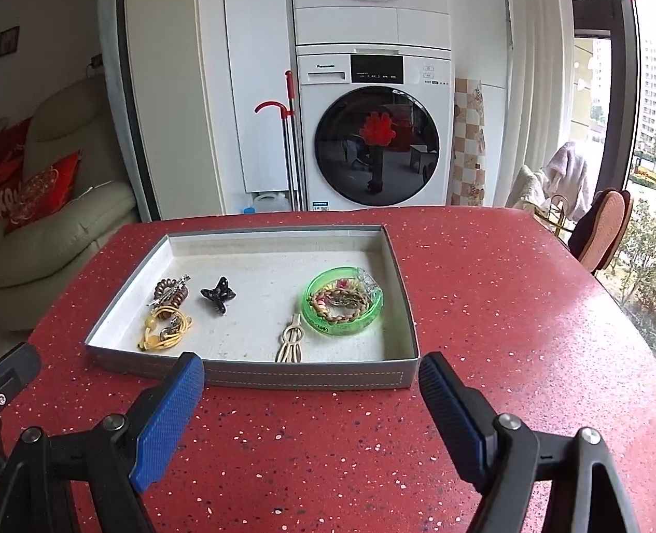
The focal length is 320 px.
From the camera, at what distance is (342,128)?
3.757 ft

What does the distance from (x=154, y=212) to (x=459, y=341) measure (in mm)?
1128

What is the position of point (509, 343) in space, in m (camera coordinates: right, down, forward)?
(0.175, 0.072, 0.264)

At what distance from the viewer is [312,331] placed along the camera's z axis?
28.6 centimetres

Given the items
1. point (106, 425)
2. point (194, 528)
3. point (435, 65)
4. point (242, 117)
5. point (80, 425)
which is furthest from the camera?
point (242, 117)

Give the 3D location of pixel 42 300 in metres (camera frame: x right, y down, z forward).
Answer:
(-0.997, 0.116, 0.781)

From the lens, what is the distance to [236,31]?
94.4 cm

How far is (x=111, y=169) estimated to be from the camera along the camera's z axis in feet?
3.605

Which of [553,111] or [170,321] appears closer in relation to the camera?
[170,321]

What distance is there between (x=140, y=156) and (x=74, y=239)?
385mm

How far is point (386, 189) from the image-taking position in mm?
1280

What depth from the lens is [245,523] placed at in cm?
14.6

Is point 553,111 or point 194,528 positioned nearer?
point 194,528

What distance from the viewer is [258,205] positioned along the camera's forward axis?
134.6 cm

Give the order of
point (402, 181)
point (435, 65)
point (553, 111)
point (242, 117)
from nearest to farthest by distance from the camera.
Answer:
point (553, 111)
point (435, 65)
point (242, 117)
point (402, 181)

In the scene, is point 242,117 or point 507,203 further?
point 242,117

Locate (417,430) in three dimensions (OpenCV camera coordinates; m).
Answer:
(0.066, 0.118, 0.203)

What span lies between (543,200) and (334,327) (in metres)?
0.760

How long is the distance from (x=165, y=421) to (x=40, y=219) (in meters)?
1.305

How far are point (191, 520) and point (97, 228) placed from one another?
3.082ft

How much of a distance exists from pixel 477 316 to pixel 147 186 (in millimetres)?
1120

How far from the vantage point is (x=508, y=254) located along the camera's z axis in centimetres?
39.0

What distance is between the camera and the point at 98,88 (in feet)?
3.448
